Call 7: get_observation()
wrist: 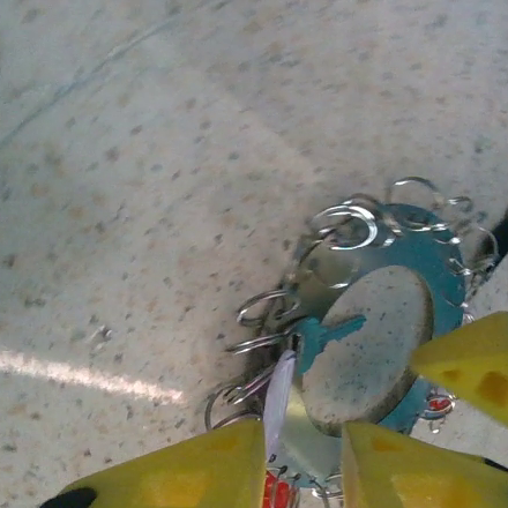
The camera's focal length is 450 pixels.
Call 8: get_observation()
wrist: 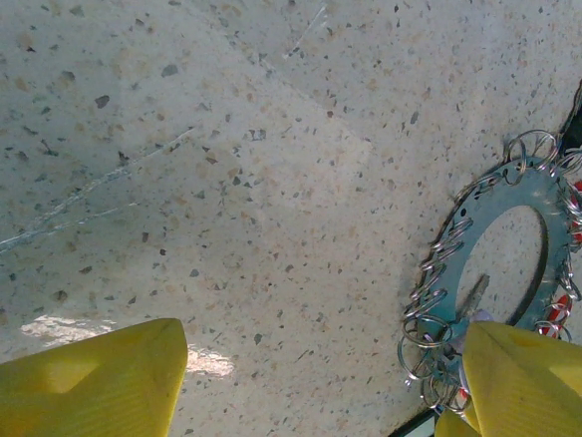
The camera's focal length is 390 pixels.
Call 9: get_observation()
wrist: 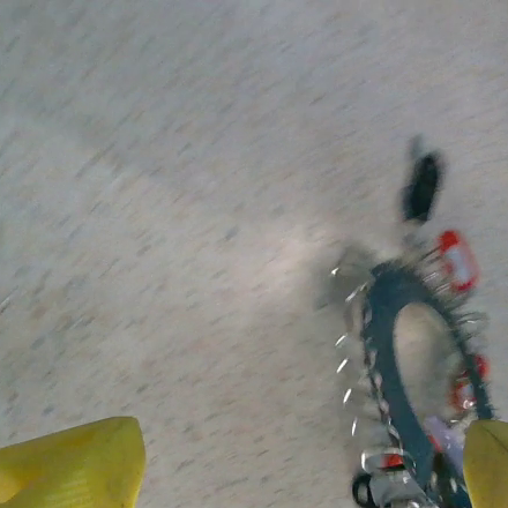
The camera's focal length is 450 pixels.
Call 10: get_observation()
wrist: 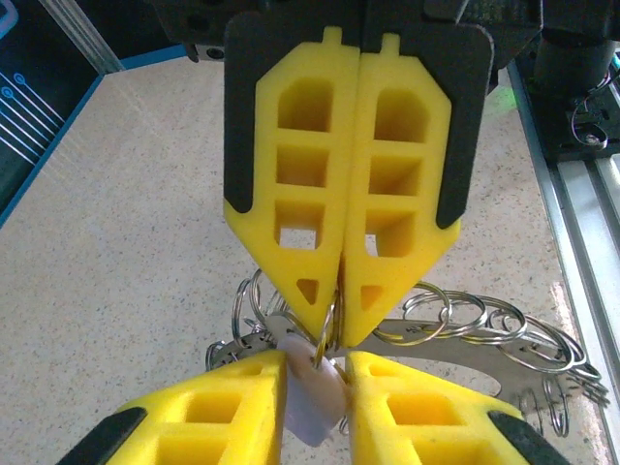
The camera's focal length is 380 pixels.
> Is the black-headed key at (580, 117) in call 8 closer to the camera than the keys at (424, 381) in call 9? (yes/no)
Yes.
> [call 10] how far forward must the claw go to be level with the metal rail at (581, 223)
21.8 cm.
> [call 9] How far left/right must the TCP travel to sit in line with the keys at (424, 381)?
Right: 8.0 cm.
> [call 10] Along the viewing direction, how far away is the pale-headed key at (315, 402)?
9.6 cm.
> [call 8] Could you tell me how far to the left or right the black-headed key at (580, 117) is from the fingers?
Right: 14.9 cm.
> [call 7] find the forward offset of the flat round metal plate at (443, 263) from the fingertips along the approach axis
13.7 cm.
